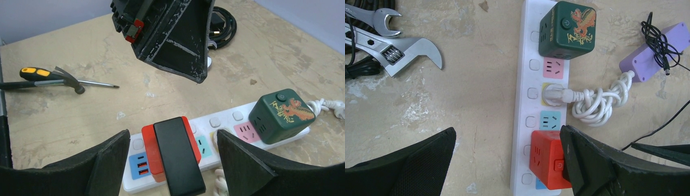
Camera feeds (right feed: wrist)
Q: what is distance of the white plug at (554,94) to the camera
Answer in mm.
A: 242 mm
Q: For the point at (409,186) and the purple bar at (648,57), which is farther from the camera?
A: the purple bar at (648,57)
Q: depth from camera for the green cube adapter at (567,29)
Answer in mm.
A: 204 mm
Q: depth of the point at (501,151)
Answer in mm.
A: 275 mm
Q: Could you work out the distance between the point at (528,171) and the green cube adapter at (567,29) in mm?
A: 199 mm
